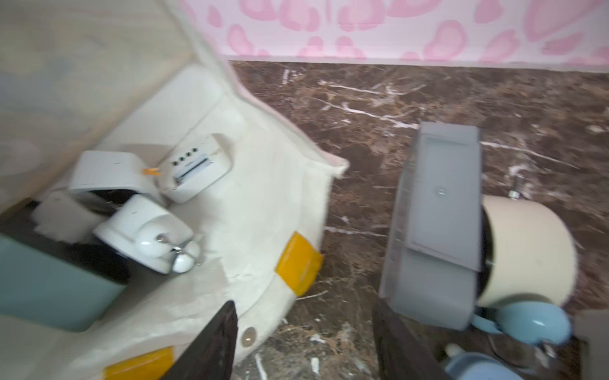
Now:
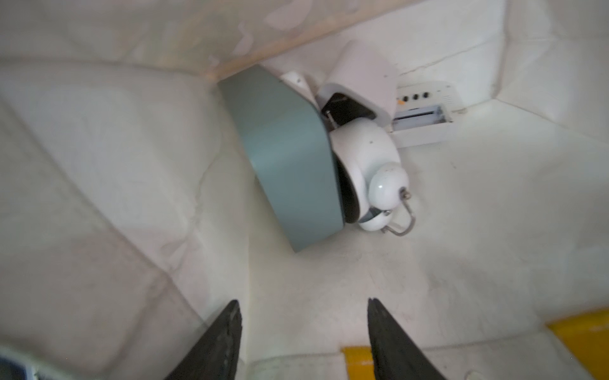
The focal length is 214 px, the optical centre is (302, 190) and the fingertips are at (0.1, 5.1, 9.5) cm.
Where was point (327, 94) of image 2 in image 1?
[85, 195]
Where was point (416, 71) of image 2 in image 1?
[190, 133]
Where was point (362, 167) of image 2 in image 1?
[129, 235]
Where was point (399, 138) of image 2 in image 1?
[186, 189]
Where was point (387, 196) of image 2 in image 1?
[149, 247]
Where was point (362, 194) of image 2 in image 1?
[139, 254]
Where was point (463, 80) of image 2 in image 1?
[227, 124]
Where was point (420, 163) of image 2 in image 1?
[220, 194]
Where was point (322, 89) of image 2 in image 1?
[75, 195]
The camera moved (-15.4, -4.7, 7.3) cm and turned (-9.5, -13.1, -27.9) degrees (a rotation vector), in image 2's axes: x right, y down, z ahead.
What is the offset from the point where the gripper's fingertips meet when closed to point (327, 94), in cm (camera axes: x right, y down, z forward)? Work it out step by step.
In image 1: (85, 195)
Lens distortion: small
Corrected for the turn = (85, 195) rotated by (9.5, 13.1, 27.9) degrees = (185, 84)
Parallax in x = 185 − 327 = -142 px
Pixels from centre = 185 − 302 = -117 px
Depth = (focal length × move right − pixels from centre × move ahead) ÷ parallax = (214 × (-15.4) − (-117) × 7.3) ÷ (-142) = (-3295.6 − (-854.1)) ÷ (-142) = -2441.5 ÷ (-142) = 17.2 cm
Right of the camera ≈ 2.1 cm
Down from the camera ≈ -7.3 cm
Offset = (right, down, depth) − fingertips = (2.1, -7.3, 17.2) − (0.1, 5.1, 9.5) = (2.0, -12.4, 7.7) cm
Between the fingers? no
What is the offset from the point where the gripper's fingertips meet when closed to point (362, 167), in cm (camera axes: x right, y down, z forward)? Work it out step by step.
In image 1: (129, 235)
Lens distortion: small
Corrected for the turn = (129, 235) rotated by (9.5, 13.1, 27.9) degrees = (203, 133)
Parallax in x = 203 − 362 = -159 px
Pixels from centre = 203 − 302 = -99 px
Depth = (focal length × move right − pixels from centre × move ahead) ÷ parallax = (214 × (-15.4) − (-99) × 7.3) ÷ (-159) = (-3295.6 − (-722.7)) ÷ (-159) = -2572.9 ÷ (-159) = 16.2 cm
Right of the camera = (x − centre x) × depth ÷ focal length = (362 − 302) × 16.2 ÷ 214 = 4.5 cm
Down from the camera = (y − centre y) × depth ÷ focal length = (167 − 190) × 16.2 ÷ 214 = -1.7 cm
Offset = (right, down, depth) − fingertips = (4.5, -1.7, 16.2) − (0.1, 5.1, 9.5) = (4.4, -6.8, 6.7) cm
Between the fingers? no
